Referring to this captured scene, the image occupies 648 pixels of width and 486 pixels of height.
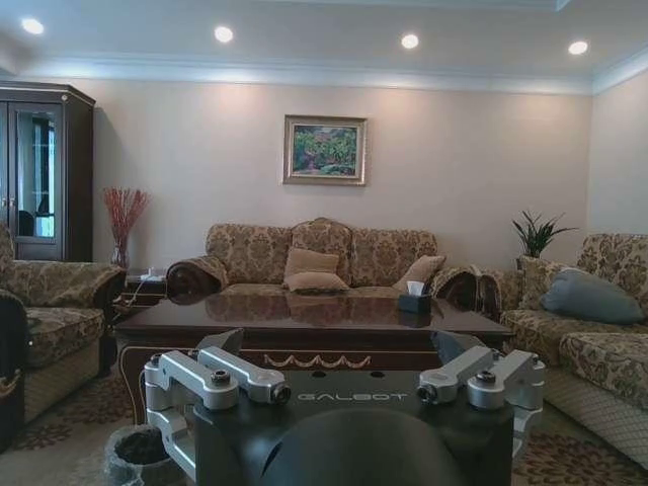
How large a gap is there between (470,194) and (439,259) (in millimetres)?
1133

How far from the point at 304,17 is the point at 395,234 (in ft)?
6.332

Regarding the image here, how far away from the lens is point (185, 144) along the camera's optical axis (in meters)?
3.796

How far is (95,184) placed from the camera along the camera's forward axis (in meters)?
3.787

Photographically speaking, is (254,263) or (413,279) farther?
(254,263)

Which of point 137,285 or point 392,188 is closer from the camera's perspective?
point 137,285

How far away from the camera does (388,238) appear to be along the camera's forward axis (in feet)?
11.701

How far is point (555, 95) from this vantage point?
388.0cm

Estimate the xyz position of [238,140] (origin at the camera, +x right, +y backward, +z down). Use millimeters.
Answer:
(-772, -3806, -1019)

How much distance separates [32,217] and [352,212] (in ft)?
9.411

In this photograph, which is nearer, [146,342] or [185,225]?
[146,342]

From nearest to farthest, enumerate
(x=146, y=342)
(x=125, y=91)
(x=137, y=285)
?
(x=146, y=342) → (x=137, y=285) → (x=125, y=91)

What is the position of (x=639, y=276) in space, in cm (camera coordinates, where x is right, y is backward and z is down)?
(182.9, -223.9, 17.5)

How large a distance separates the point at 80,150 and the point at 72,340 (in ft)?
7.547

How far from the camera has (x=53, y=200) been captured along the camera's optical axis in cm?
336.6

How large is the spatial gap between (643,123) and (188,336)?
154.64 inches

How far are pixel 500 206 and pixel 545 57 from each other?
1.383 m

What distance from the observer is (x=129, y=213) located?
3687mm

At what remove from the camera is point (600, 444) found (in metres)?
1.751

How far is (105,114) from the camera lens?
12.369 feet

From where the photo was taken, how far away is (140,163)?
12.448ft

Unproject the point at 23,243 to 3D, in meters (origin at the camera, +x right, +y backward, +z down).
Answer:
(-2.528, -3.369, -0.024)

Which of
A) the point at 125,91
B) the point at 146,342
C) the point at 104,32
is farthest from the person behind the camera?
the point at 125,91
